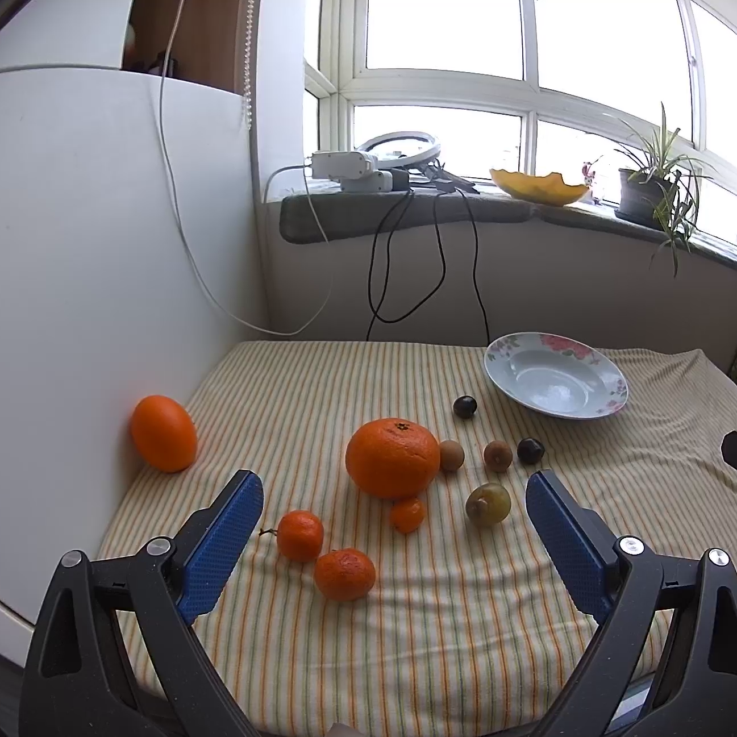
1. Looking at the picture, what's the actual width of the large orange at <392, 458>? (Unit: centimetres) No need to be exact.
7
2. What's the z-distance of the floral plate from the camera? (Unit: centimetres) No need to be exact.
41
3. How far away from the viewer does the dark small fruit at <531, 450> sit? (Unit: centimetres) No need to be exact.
29
